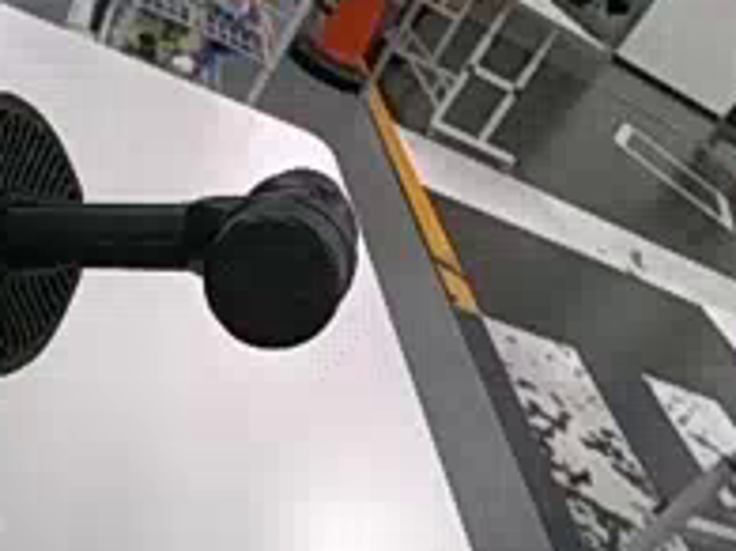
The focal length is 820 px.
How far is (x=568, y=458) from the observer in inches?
87.38

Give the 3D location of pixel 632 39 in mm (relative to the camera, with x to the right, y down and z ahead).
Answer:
(2129, -1914, 6599)

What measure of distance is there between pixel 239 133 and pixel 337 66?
9.281 feet

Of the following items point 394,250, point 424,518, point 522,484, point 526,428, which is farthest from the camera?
point 394,250

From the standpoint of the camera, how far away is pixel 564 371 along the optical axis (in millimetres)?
2604

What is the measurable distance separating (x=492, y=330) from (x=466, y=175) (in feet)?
3.893

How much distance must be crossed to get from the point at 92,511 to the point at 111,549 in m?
0.023

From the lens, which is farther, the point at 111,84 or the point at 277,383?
the point at 111,84

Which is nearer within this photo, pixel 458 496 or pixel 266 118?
pixel 266 118

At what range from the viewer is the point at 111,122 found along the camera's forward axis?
2.480 feet

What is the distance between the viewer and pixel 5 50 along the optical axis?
754 mm

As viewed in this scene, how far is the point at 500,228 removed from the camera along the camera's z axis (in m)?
3.290

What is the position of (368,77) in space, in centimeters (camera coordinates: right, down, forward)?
(-0.4, -89.9, 366.9)

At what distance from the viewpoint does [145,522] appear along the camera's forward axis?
441mm

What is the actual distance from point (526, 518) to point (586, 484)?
326 millimetres

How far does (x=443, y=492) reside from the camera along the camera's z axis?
59.5 cm

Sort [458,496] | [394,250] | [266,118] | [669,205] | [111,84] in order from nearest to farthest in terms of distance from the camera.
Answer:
[111,84]
[266,118]
[458,496]
[394,250]
[669,205]

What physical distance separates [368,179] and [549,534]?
4.872 ft

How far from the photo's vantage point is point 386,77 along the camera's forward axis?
13.490ft

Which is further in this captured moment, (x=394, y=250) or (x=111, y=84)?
(x=394, y=250)

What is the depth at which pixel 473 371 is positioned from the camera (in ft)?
7.568

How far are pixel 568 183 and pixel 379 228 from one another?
6.401 ft

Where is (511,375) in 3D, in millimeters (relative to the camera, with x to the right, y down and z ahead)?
(408, 284, 2395)
